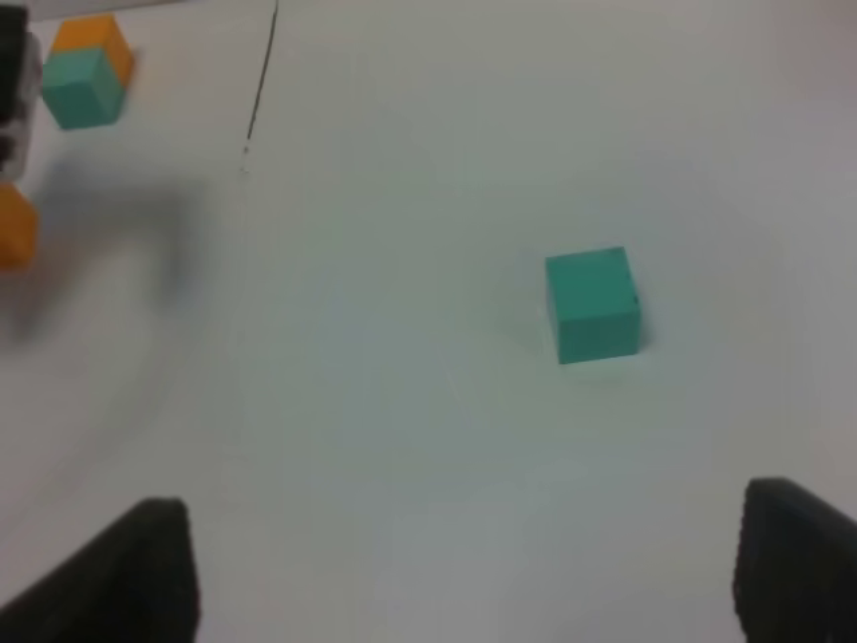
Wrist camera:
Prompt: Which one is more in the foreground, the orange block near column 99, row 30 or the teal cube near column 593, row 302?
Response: teal cube

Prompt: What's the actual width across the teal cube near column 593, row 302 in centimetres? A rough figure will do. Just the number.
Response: 4

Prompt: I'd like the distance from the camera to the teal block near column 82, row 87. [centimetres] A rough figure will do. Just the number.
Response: 57

